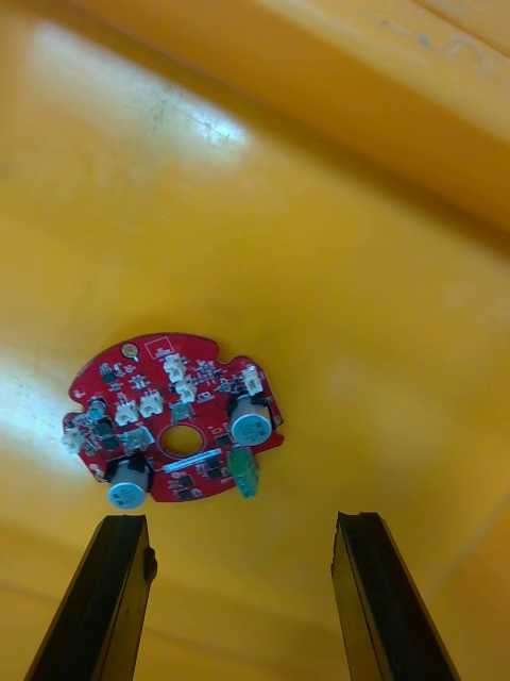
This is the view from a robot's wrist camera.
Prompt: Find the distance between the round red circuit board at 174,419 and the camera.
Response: 7.1 in.

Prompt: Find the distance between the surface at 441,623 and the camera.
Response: 8.5 in.

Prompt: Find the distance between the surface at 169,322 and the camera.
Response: 7.0 in.

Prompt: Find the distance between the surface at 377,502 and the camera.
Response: 8.2 in.

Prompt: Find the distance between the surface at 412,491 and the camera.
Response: 8.1 in.

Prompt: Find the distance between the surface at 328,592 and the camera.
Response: 8.8 in.

